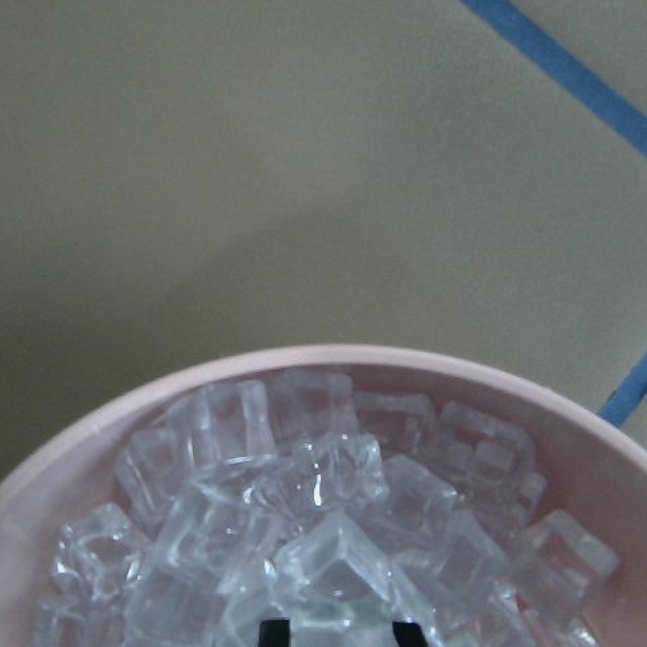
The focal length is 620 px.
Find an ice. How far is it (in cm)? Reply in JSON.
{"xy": [562, 565], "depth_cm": 18.2}
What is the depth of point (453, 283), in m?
0.221
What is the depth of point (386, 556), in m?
0.173
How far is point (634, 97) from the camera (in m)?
0.214
